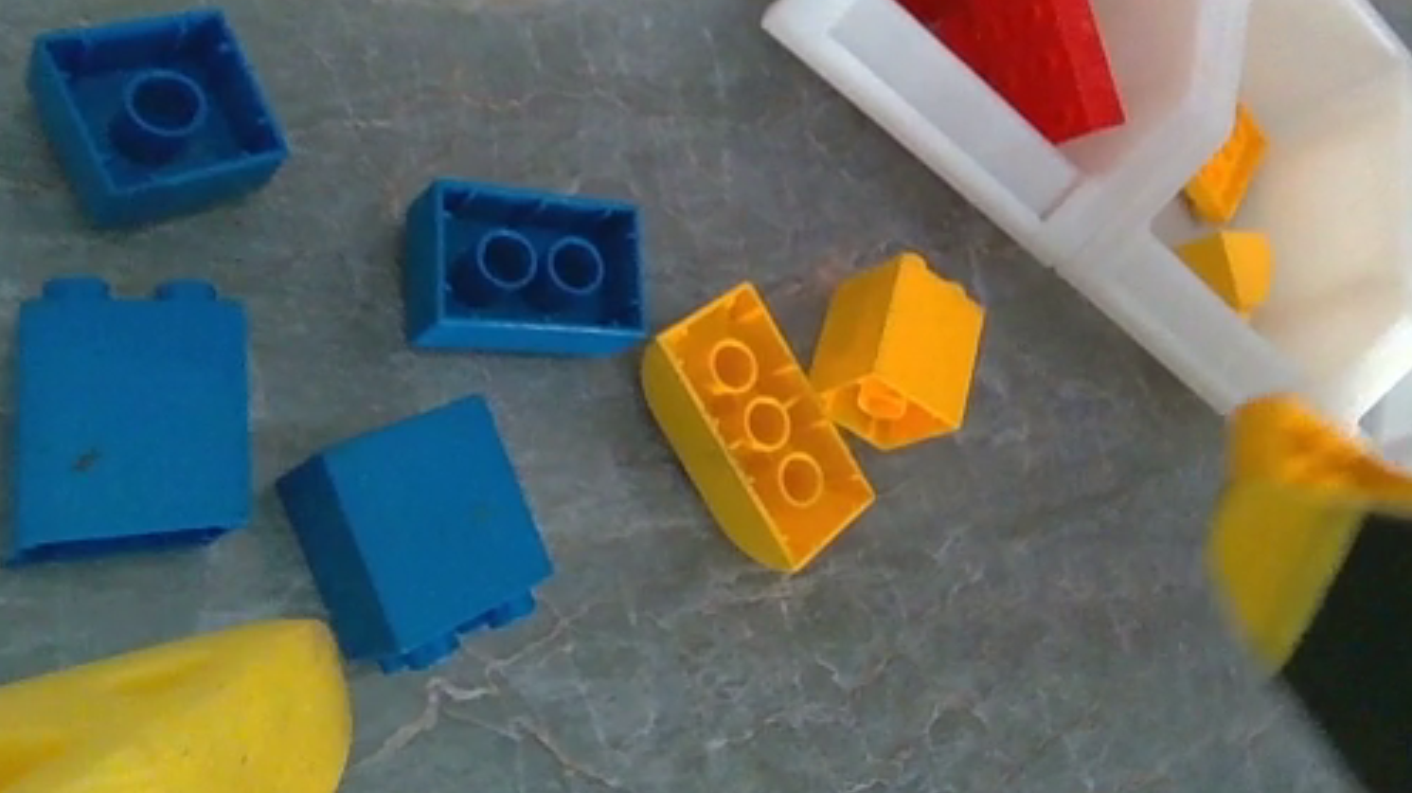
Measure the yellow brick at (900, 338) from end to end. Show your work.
Actual size ~ 5.5 cm
Endpoints: (874, 445), (921, 258)
Size in pixels = sqrt((921 - 874)**2 + (445 - 258)**2) = 193 px
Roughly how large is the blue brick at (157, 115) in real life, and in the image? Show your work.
Actual size ~ 3.6 cm
Endpoints: (122, 23), (193, 209)
Size in pixels = sqrt((193 - 122)**2 + (209 - 23)**2) = 199 px
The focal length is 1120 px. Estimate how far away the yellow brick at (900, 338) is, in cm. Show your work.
Distance = focal length * actual size / size in pixels = 1120 * 5.5 / 193 = 31.9 cm
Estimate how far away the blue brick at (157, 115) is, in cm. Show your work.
Distance = focal length * actual size / size in pixels = 1120 * 3.6 / 199 = 20.3 cm
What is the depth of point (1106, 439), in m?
0.385
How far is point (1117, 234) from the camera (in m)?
0.347
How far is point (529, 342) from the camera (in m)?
0.247
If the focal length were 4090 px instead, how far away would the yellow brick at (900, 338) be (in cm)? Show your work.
Distance = focal length * actual size / size in pixels = 4090 * 5.5 / 193 = 116.6 cm
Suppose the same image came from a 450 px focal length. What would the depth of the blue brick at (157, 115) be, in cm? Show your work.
Distance = focal length * actual size / size in pixels = 450 * 3.6 / 199 = 8.1 cm
